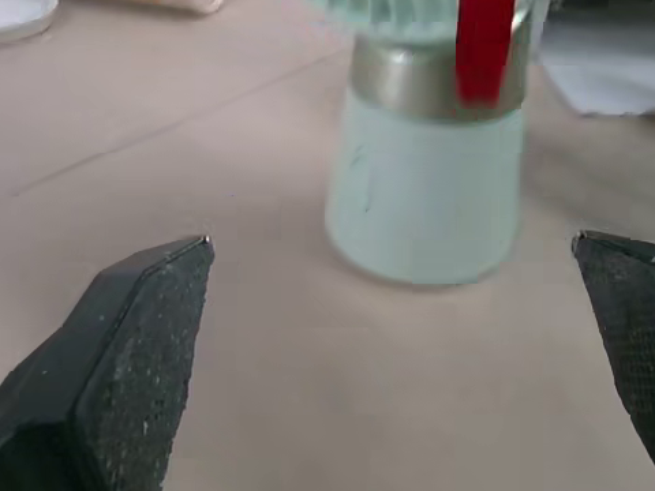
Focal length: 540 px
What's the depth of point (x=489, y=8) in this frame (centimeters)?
8.4
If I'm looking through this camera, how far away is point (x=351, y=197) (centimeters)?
19.9
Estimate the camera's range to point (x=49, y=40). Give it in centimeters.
39.0
